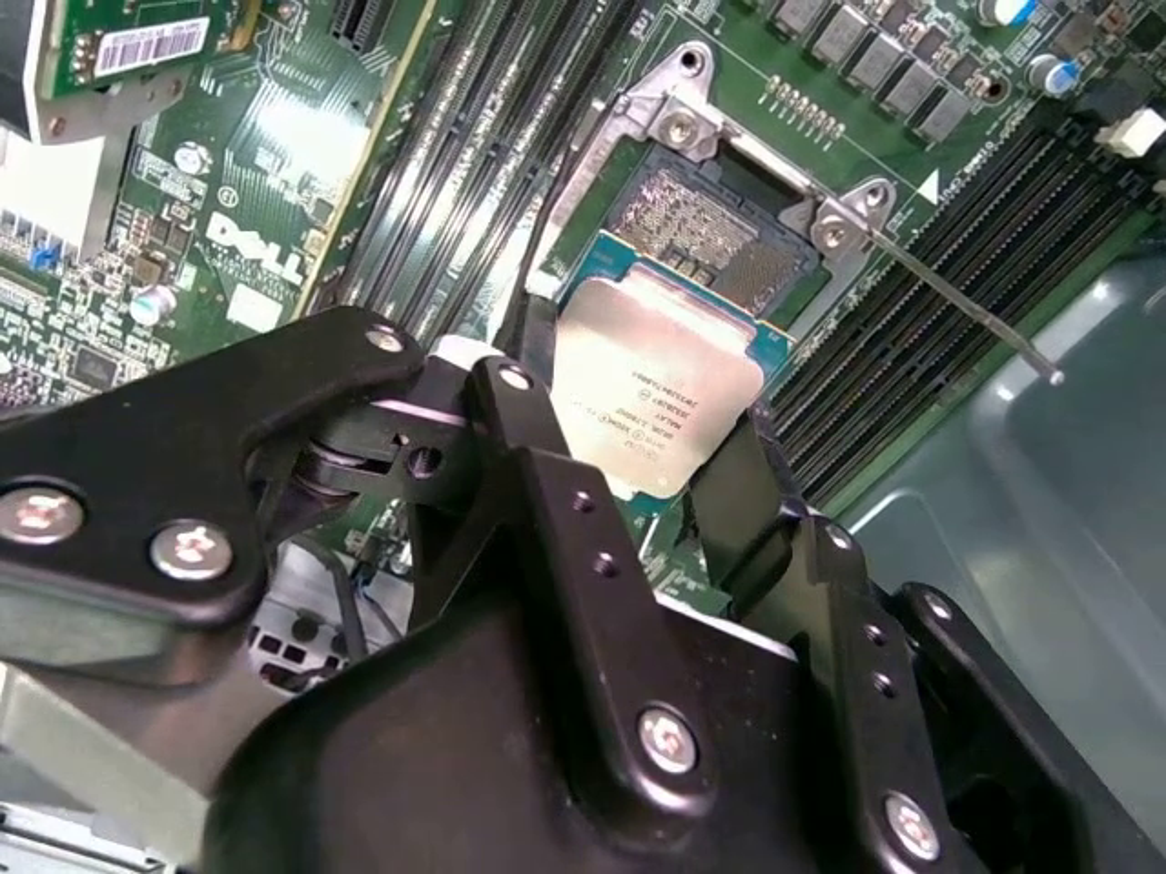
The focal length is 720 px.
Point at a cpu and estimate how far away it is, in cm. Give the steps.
Position in the image: (660, 386)
Opposite edges: (555, 321), (729, 427)
Size in the image = √((729 − 555)² + (427 − 321)²) = 204 px
Real size ≈ 4.3 cm
Distance = focal length × real size ÷ size in the image = 720 × 4.3 ÷ 204 = 15.2 cm
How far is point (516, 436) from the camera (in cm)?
9.6
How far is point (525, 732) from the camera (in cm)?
6.3
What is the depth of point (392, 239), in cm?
18.6
